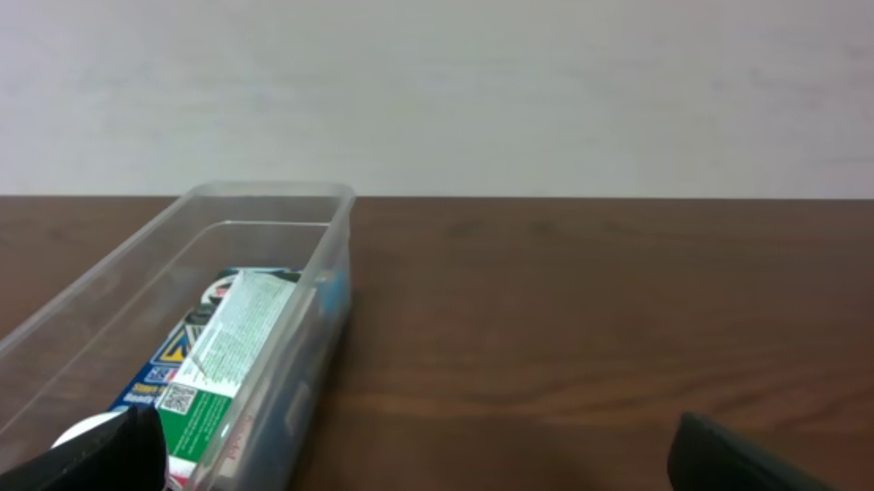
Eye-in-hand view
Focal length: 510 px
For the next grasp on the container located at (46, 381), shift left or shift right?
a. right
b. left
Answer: b.
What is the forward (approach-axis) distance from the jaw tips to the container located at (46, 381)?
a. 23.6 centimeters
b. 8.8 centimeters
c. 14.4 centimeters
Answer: c.
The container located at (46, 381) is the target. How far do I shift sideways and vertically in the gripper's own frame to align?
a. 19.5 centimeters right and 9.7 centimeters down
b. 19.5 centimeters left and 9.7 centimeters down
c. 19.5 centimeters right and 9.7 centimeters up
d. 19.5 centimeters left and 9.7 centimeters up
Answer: b.
